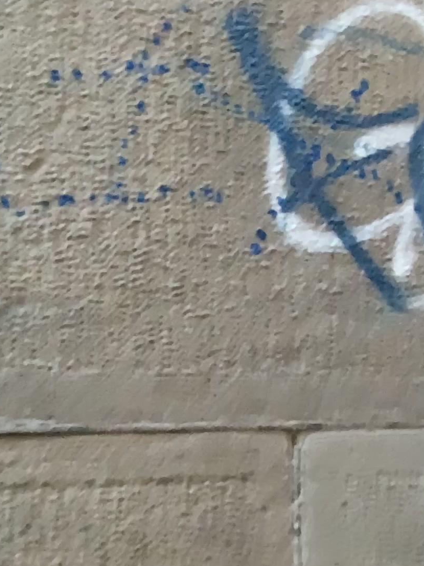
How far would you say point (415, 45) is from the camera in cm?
124

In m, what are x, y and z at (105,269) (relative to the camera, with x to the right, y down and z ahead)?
(-0.14, -0.02, 1.09)

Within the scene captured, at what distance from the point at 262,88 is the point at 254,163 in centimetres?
11

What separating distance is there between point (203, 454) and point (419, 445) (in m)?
0.32

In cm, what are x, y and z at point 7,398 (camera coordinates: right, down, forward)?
(-26, 15, 104)

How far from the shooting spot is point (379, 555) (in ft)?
3.75

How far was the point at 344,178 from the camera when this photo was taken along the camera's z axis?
1191 millimetres

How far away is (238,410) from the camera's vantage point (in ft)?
3.67

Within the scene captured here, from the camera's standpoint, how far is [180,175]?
1129mm

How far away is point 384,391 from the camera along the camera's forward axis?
3.85 feet

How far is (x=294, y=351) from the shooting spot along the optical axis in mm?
1144

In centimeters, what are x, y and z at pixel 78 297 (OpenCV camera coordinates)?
(-17, 2, 108)

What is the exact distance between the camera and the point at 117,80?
1123mm

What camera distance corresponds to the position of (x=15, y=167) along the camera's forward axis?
1075mm
